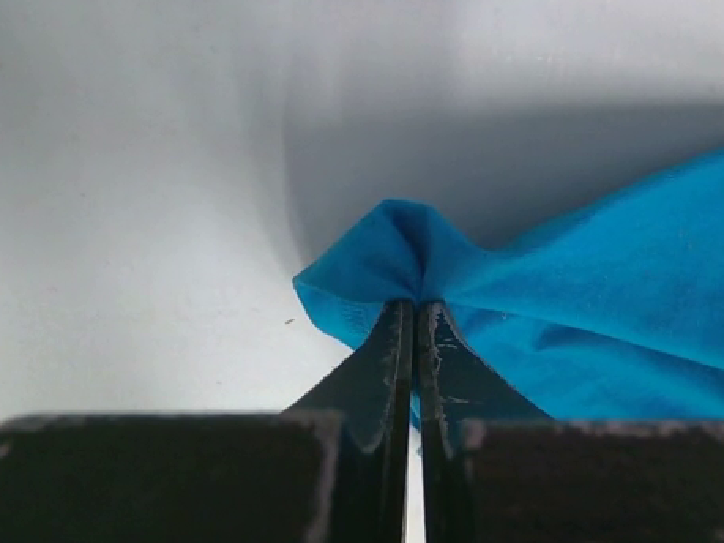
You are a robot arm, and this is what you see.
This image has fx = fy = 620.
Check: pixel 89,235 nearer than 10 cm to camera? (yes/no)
no

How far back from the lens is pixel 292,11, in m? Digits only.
0.140

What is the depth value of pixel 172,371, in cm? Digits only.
20.8

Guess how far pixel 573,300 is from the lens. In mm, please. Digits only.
180

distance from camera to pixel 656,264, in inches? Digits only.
7.1

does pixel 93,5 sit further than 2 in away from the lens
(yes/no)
yes

